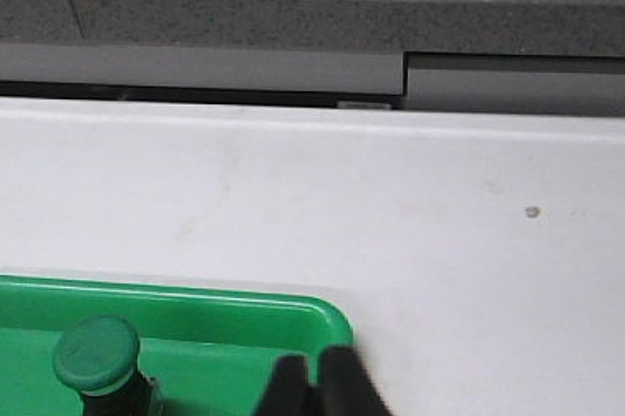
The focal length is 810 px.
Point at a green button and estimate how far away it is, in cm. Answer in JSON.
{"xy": [98, 350], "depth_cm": 36.9}
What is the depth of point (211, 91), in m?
0.618
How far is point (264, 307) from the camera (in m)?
0.445
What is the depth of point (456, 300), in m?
0.473
